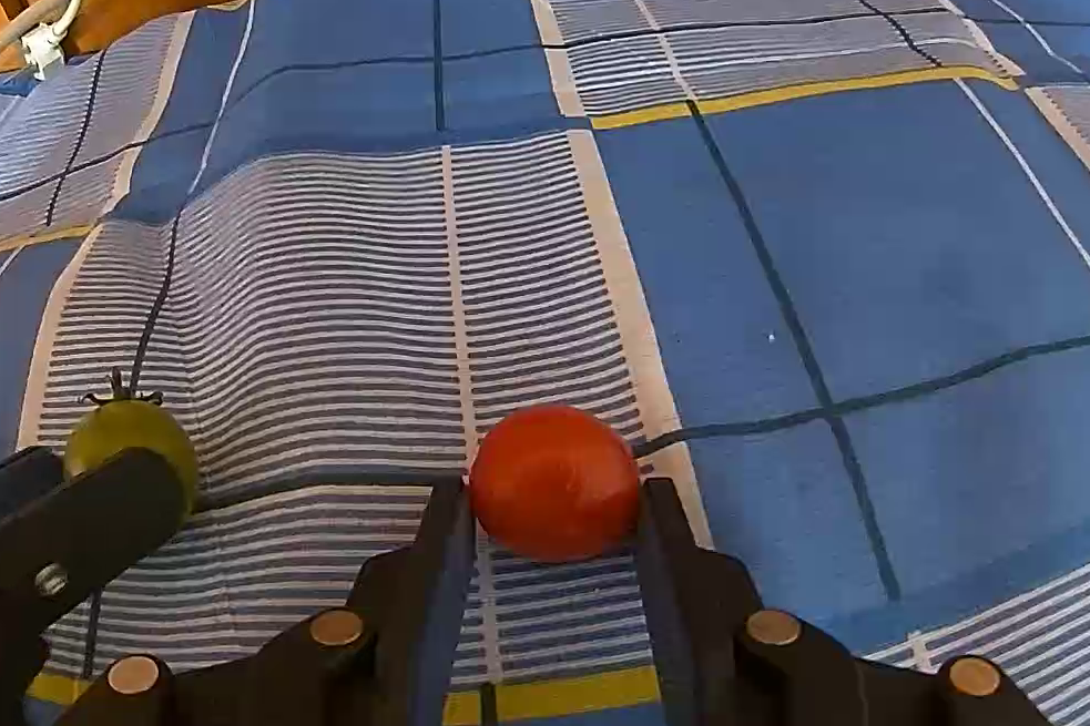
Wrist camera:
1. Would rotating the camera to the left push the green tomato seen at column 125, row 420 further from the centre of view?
no
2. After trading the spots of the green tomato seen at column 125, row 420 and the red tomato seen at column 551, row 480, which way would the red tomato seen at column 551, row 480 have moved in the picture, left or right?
left
